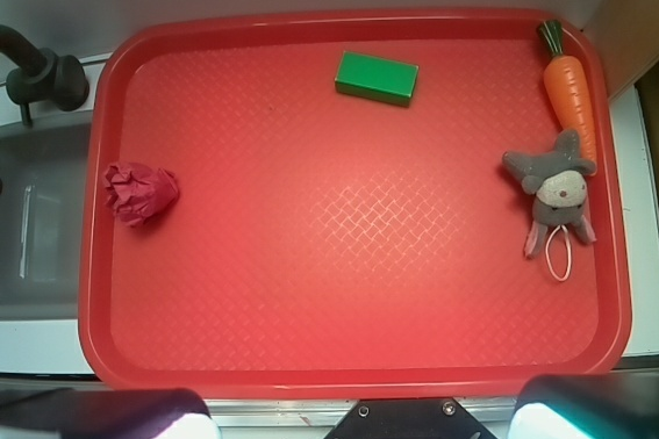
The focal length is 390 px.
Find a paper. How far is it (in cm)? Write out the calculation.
Location: (141, 194)
Opposite edges: (106, 194), (179, 194)
Apparent size = 179 − 106 = 73 px
Actual size ≈ 5.2 cm
Depth = focal length × actual size / apparent size = 390 × 5.2 / 73 = 27.8 cm
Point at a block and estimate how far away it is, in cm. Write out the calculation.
Location: (378, 78)
Opposite edges: (337, 70), (414, 87)
Apparent size = √((414 − 337)² + (87 − 70)²) = 79 px
Actual size ≈ 6.3 cm
Depth = focal length × actual size / apparent size = 390 × 6.3 / 79 = 31.1 cm
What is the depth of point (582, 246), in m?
0.291
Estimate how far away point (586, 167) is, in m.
0.273
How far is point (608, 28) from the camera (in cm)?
28.0
